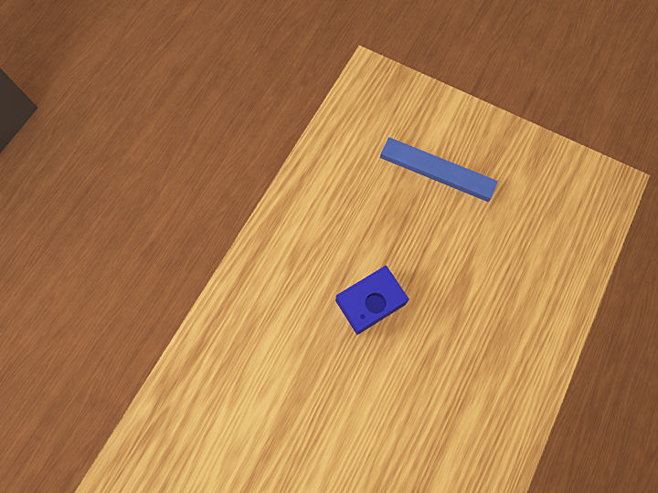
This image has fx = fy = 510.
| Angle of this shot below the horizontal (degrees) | 72° |
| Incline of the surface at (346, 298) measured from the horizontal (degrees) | 0° |
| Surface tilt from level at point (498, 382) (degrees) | 0° |
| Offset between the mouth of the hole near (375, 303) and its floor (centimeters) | 2 cm |
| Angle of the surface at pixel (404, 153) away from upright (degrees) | 90° |
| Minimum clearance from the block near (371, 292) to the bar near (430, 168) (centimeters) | 17 cm |
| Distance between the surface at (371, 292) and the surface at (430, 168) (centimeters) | 22 cm |
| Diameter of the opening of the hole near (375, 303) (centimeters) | 3 cm |
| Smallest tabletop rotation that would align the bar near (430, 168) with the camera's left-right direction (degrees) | 25° |
